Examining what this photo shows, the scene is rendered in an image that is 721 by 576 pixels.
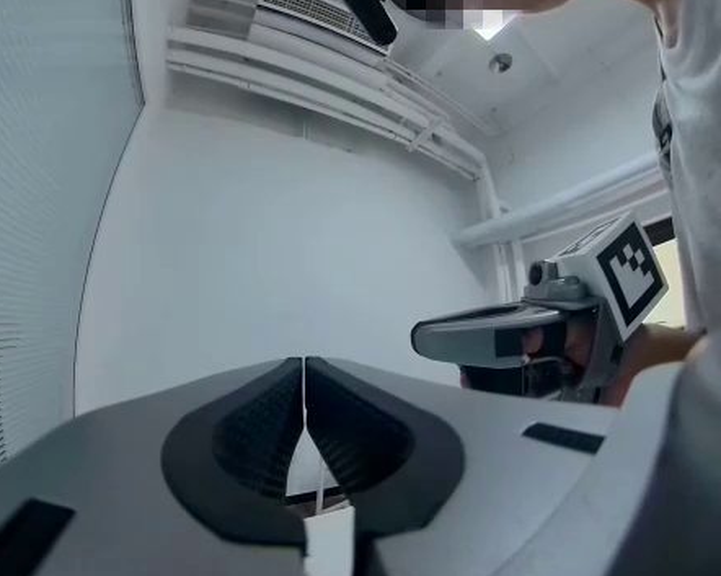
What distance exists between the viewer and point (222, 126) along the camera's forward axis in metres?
1.257

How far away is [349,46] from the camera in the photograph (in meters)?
1.083

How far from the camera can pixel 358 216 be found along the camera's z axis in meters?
1.788

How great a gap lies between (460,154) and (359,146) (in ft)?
3.313

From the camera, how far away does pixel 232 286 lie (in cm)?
122.5

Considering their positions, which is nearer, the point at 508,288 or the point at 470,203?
the point at 508,288

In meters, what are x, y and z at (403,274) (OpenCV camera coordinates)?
(0.339, -0.098, 1.963)

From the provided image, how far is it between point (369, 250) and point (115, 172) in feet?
5.419

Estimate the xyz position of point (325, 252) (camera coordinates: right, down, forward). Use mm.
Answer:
(-226, -233, 1590)

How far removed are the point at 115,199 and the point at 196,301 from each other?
0.673 meters

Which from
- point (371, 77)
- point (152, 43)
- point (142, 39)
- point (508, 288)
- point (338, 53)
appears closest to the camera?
point (142, 39)

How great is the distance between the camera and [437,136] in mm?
1945

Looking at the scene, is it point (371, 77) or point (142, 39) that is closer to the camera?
point (142, 39)

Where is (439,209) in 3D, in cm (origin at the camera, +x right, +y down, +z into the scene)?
(80.5, -75.0, 238.1)

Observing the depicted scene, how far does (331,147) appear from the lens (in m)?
1.749

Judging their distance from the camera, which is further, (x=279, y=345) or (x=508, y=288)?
(x=508, y=288)

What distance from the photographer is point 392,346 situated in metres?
1.804

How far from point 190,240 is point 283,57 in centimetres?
121.9

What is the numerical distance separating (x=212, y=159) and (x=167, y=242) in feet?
2.032

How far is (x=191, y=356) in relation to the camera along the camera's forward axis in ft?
3.477

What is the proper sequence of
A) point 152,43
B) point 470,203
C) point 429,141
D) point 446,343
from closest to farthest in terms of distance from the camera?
1. point 446,343
2. point 152,43
3. point 429,141
4. point 470,203

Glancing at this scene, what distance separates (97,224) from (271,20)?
1.466 metres

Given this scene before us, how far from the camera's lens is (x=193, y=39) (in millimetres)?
708
